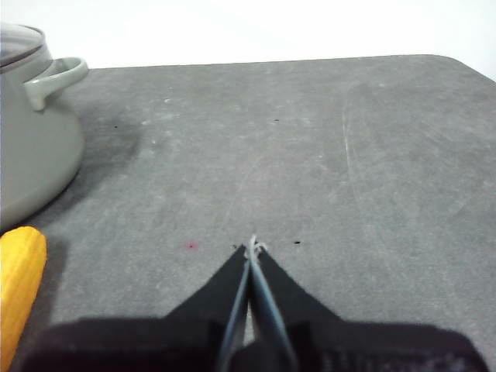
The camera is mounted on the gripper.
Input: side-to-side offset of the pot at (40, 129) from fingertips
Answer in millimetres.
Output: left by 182 millimetres
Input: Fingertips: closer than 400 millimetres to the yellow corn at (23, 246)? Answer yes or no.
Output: yes
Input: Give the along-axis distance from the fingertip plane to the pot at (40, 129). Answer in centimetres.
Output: ~19.1 centimetres
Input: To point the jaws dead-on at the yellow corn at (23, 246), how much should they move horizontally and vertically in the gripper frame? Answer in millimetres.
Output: left by 168 millimetres / down by 61 millimetres
